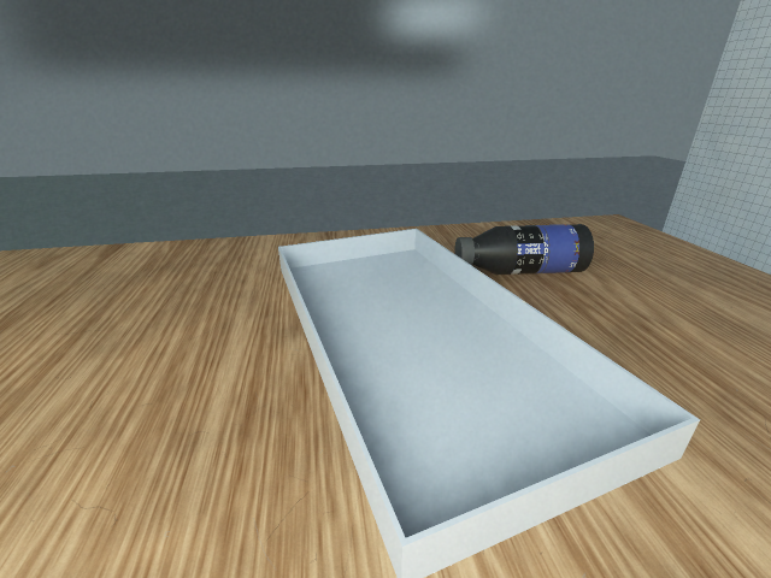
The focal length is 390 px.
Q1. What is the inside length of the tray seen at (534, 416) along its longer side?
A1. 32.4 cm.

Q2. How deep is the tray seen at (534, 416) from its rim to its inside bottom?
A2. 2.6 cm.

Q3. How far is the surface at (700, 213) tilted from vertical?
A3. 0°.

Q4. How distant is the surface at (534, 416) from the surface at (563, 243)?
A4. 21.5 cm.

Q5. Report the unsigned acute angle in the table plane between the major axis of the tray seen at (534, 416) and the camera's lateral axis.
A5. 68°.

